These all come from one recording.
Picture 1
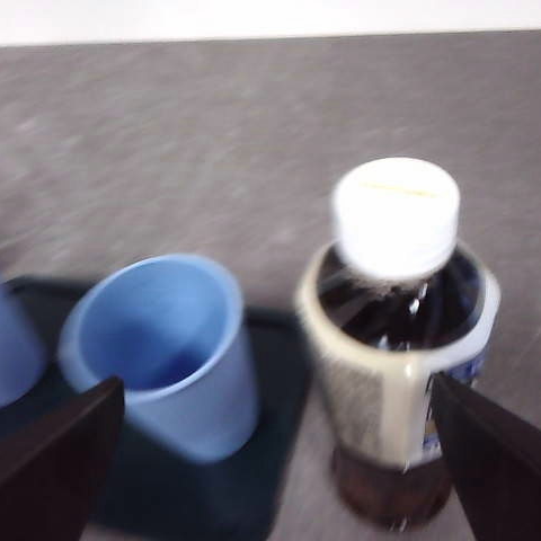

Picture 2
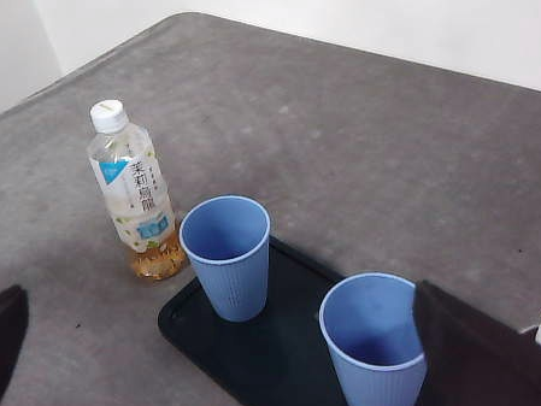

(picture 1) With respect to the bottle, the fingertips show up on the left side of the frame.
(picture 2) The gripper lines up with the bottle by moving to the left.
